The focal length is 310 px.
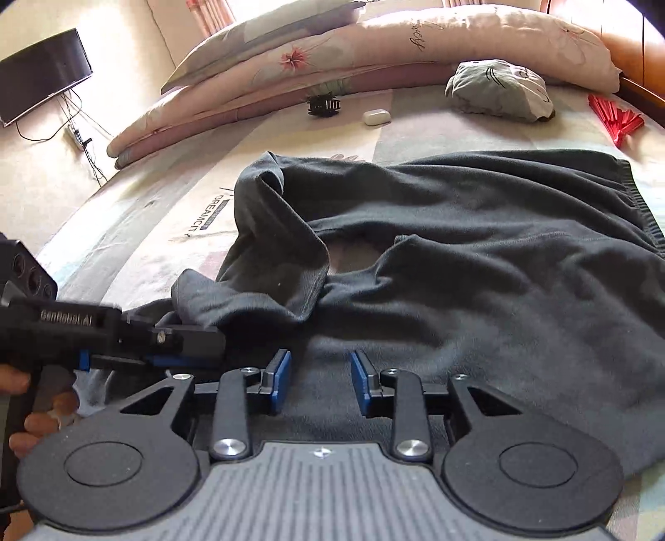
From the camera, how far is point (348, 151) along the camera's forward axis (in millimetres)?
447

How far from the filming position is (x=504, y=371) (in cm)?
16.0

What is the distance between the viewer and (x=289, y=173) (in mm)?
328

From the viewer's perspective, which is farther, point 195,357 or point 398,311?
point 398,311

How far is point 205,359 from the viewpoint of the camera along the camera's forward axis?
0.563ft

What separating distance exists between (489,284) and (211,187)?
467 mm

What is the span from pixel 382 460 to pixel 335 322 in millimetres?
169

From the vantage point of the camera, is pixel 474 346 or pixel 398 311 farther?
pixel 398 311

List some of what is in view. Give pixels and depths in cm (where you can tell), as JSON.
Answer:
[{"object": "folded floral quilt", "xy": [333, 54], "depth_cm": 62.1}, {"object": "crumpled grey garment", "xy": [499, 90], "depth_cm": 36.8}, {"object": "white earbud case", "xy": [376, 117], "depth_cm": 48.8}, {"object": "bed sheet", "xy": [166, 200], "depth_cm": 54.4}, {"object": "red fan", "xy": [615, 121]}, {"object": "television", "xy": [42, 75]}]

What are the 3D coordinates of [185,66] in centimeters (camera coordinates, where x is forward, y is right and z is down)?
(77.2, -45.6, -73.6)

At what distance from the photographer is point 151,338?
15.1cm

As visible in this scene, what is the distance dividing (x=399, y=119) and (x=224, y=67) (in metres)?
0.661

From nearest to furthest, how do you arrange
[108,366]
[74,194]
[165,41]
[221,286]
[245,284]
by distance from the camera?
[108,366] → [221,286] → [245,284] → [74,194] → [165,41]

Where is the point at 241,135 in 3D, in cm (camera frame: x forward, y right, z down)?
(70.7, -20.5, -38.5)

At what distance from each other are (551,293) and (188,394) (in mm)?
228

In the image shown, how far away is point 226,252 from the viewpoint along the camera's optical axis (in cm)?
34.5

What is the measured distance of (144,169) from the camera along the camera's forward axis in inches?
34.07

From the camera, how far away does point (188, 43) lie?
73.30 inches
